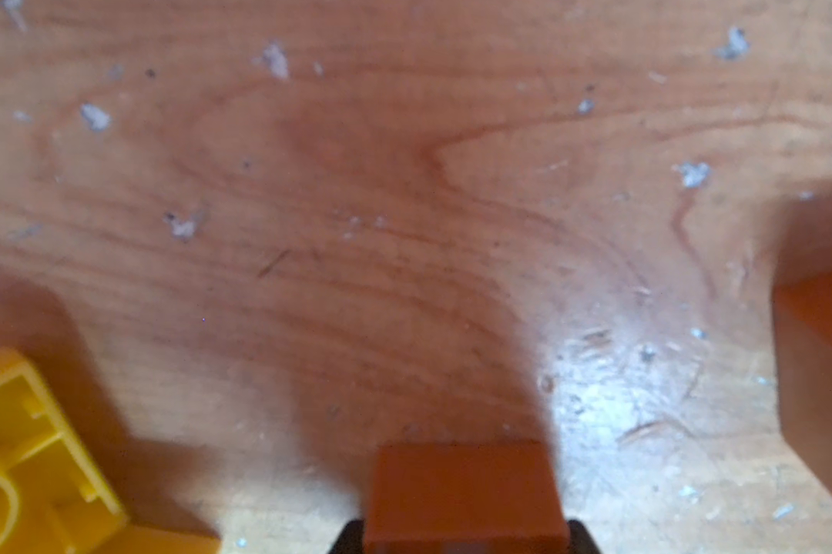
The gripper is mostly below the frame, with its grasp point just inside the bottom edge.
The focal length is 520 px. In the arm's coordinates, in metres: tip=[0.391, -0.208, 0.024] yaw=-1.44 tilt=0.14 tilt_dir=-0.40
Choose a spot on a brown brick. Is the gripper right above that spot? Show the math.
Brown brick: at (460, 492)
Spot straight below the gripper: (456, 543)
Error right in the picture ≈ 0.000 m
Error up in the picture ≈ 0.016 m
Picture right, in the arm's axes = (cos(yaw), sin(yaw)) = (cos(-1.44), sin(-1.44)) = (0.130, -0.991)
Picture up, in the arm's axes = (-sin(yaw), cos(yaw)) = (0.991, 0.130)
Move = error right × picture right + error up × picture up = 0.000 × (0.130, -0.991) + 0.016 × (0.991, 0.130) = (0.016, 0.002) m
Target = tip + move = (0.391, -0.208) + (0.016, 0.002) = (0.407, -0.206) m
Distance to move = √(0.016² + 0.002²) = 0.016 m
Lined up (within 0.02 m)? 0.016 < 0.02, so yes
